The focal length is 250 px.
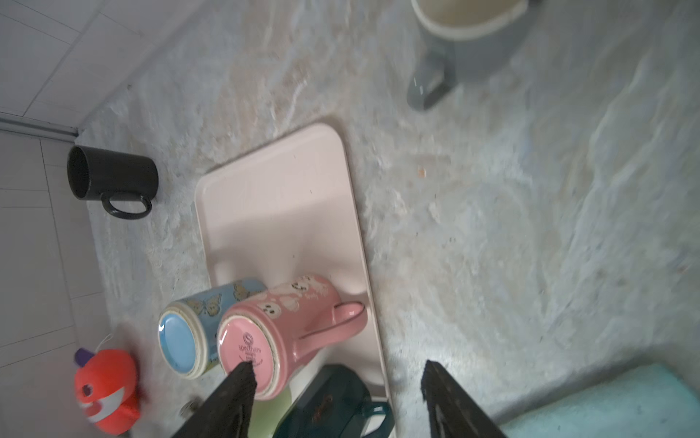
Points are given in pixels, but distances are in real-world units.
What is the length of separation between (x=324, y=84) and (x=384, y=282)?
23.2cm

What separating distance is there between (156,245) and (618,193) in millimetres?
643

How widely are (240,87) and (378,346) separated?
37.8 cm

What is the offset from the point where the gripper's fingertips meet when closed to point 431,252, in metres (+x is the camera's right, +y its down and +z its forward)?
(0.100, -0.034, 0.164)

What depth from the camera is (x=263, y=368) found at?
21.4cm

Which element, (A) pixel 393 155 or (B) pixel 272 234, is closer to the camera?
(A) pixel 393 155

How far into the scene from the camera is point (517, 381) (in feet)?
0.763

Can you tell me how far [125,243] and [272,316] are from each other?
512mm

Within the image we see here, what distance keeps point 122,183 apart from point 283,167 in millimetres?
300

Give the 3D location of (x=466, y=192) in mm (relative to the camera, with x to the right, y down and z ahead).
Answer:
(126, -39, 239)

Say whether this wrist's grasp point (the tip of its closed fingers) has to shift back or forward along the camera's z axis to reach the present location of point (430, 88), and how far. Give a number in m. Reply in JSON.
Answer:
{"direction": "forward", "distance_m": 0.079}

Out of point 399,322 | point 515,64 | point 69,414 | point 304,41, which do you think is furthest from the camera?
point 69,414

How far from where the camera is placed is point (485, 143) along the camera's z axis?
22.8 cm

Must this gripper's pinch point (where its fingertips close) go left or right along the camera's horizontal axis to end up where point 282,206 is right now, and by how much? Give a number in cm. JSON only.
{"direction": "left", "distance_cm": 7.4}

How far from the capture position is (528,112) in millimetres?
213

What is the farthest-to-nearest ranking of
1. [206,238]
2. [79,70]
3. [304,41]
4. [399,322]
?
[79,70] → [206,238] → [304,41] → [399,322]

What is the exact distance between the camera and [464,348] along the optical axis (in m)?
0.251

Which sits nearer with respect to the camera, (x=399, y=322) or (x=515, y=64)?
(x=515, y=64)

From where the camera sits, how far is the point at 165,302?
48.4cm

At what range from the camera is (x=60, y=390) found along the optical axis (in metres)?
0.559

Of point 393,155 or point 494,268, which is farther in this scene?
point 393,155

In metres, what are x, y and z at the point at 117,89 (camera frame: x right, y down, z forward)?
(-0.466, -0.292, 0.521)

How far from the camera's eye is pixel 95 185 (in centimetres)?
38.3

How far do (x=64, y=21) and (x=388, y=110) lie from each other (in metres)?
0.525

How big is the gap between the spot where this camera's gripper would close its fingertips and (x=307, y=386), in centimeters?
22.4

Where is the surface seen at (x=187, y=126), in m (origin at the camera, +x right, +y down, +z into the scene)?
(-0.251, -0.172, 0.411)

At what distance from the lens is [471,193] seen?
23.7 cm
